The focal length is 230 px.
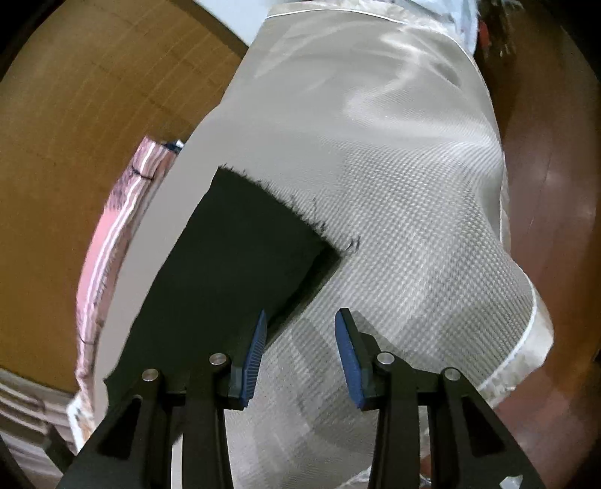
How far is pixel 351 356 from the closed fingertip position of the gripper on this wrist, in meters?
0.05

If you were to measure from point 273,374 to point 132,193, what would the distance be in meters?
0.53

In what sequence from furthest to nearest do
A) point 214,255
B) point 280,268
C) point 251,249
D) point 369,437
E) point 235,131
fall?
point 235,131
point 214,255
point 251,249
point 280,268
point 369,437

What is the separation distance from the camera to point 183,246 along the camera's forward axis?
0.822ft

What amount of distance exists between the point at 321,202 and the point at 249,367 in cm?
11.9

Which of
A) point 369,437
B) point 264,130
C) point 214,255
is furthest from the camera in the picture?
point 264,130

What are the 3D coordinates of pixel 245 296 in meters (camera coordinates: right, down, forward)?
(-0.040, 0.030, 0.167)

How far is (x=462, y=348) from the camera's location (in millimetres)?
85

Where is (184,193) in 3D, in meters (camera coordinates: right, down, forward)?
(-0.184, -0.099, 0.333)

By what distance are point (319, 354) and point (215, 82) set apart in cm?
72.7

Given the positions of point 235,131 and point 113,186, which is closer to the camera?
point 235,131

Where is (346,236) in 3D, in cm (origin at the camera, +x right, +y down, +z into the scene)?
(3.0, -1.2, 14.0)

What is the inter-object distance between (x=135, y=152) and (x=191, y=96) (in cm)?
22.6

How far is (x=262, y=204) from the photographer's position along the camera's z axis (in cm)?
19.4

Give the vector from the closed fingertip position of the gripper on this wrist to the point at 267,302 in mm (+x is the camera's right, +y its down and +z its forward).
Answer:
(-22, -5, 24)

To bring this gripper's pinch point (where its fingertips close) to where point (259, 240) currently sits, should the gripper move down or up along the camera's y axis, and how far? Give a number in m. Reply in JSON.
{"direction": "up", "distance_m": 0.048}

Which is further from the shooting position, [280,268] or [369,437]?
[280,268]

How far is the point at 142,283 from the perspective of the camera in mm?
330

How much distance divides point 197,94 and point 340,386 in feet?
2.40

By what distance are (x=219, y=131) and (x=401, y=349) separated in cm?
40.9

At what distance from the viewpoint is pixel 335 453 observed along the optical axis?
0.298 feet

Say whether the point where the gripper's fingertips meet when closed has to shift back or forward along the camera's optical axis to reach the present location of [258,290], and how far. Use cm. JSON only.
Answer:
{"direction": "forward", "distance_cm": 3.2}

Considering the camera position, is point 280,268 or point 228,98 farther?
point 228,98

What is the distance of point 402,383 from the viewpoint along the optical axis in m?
0.06

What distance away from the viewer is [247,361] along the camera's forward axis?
0.08 metres

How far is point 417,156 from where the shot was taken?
13.7cm

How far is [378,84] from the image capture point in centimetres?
21.0
